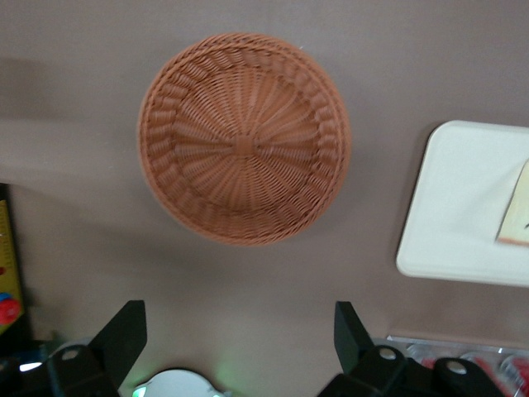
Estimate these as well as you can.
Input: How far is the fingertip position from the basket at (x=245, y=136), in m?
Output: 0.346 metres
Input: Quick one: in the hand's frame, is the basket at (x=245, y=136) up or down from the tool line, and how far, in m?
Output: up by 0.096 metres
